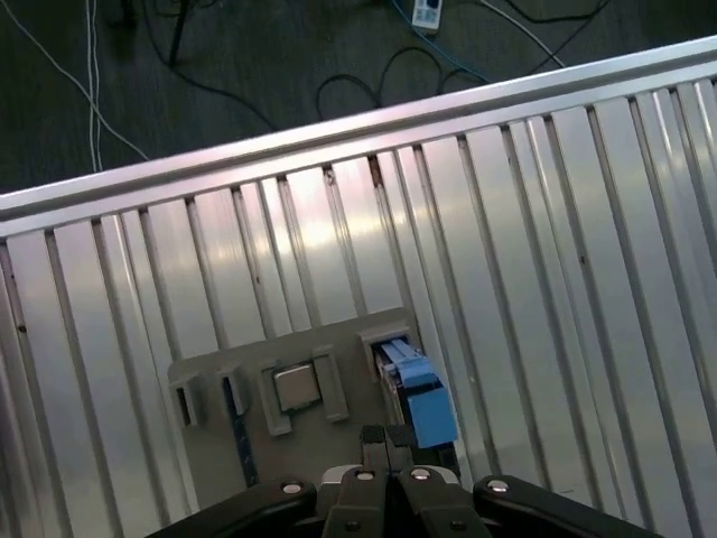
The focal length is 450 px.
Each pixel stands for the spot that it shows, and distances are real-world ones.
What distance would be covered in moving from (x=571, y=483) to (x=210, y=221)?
0.384 m

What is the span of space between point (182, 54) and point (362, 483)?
4.502 feet

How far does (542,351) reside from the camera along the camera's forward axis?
385 mm

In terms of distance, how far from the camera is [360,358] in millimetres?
367

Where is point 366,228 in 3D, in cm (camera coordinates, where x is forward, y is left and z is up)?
(38.2, -0.9, 3.9)

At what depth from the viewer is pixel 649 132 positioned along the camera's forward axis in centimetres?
39.4

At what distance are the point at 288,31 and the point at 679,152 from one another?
1.111 m

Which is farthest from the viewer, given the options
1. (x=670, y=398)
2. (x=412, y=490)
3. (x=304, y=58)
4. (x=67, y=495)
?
(x=304, y=58)

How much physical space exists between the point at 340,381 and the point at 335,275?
88 mm

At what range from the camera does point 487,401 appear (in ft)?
1.248

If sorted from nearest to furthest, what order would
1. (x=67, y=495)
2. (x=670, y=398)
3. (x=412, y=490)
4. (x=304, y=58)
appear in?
(x=412, y=490) → (x=67, y=495) → (x=670, y=398) → (x=304, y=58)

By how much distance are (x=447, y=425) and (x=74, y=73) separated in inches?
56.08

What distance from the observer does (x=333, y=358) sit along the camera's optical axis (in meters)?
0.358

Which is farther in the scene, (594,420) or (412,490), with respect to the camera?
(594,420)

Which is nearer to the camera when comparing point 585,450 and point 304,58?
point 585,450

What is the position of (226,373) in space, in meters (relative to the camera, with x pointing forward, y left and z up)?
(0.341, 0.099, -0.077)

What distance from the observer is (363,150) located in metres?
0.383

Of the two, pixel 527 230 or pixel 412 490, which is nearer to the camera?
pixel 412 490

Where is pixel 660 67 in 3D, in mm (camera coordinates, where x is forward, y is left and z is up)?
(396, -275, 186)

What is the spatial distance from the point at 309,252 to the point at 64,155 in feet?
3.782

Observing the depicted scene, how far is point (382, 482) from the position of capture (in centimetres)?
11.0

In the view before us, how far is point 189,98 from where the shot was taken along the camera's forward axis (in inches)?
47.61

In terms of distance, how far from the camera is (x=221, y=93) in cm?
121.2
